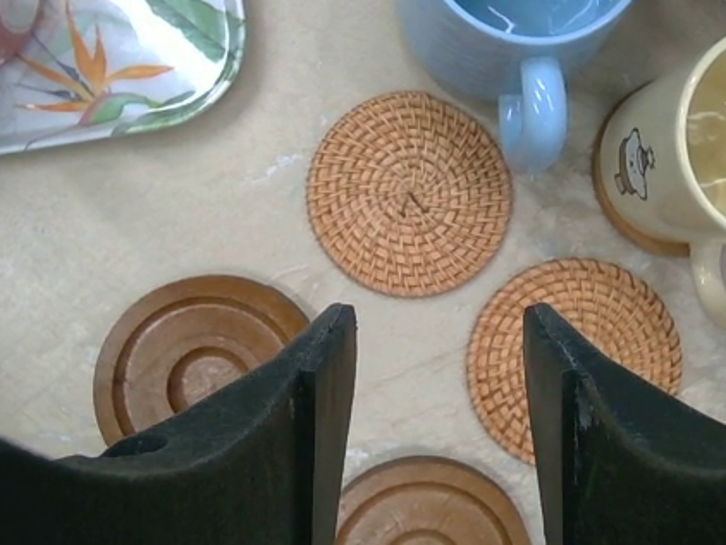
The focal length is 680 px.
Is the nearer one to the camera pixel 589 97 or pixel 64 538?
pixel 64 538

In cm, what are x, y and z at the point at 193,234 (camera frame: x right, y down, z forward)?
(-8.1, -1.9, 33.9)

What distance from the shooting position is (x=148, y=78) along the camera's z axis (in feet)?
1.089

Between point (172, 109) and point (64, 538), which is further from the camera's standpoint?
point (172, 109)

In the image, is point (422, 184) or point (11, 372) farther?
point (11, 372)

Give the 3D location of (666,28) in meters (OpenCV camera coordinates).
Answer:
(0.153, -0.123, 0.319)

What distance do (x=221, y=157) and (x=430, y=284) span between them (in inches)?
4.69

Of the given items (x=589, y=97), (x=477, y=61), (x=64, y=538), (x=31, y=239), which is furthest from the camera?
(x=31, y=239)

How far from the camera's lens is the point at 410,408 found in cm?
33.7

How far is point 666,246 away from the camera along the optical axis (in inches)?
12.60

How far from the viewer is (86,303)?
0.344 metres

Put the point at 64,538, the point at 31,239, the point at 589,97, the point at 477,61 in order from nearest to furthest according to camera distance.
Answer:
the point at 64,538 → the point at 477,61 → the point at 589,97 → the point at 31,239

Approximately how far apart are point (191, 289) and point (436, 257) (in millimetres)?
117

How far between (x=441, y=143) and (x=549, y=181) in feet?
0.188

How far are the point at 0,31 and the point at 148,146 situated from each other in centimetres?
7.6

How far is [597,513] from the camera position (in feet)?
0.246

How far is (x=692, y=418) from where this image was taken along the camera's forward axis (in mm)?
80

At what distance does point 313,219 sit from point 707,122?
201mm

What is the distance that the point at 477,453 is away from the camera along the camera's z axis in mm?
337

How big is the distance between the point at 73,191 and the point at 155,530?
12.51 inches

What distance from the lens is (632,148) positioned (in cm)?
26.8

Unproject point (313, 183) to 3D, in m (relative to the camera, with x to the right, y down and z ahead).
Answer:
(-0.023, -0.043, 0.330)

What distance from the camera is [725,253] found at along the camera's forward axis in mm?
323
